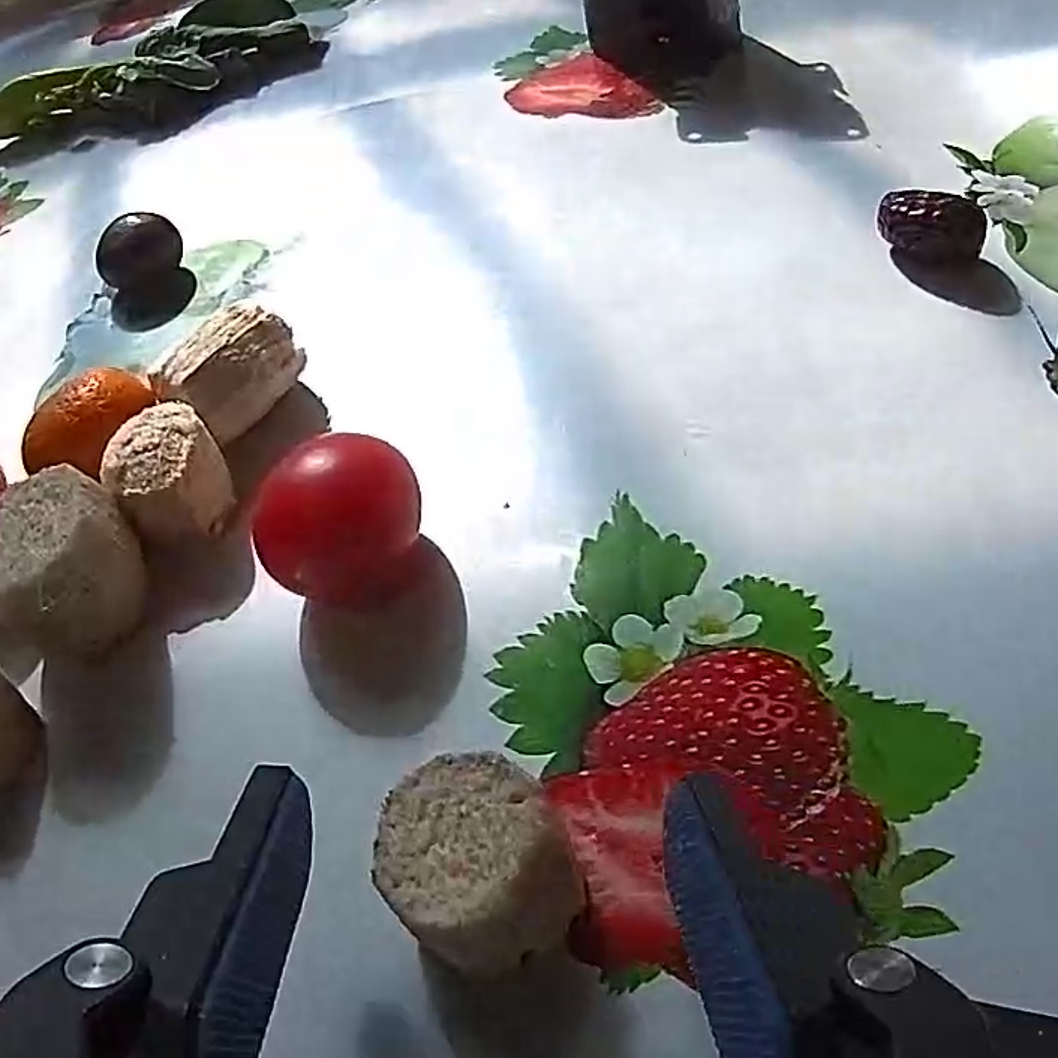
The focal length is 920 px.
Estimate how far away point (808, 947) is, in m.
0.078
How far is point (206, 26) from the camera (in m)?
0.347
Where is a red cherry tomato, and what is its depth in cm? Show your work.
Position in the image: (340, 498)
Edges: (336, 433), (336, 603)
Span in the image = 603 - 433 = 170 px
Physical span ~ 2.9 cm
Depth = focal length * physical span / span in the image = 920 * 2.9 / 170 = 15.7 cm
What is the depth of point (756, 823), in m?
0.128
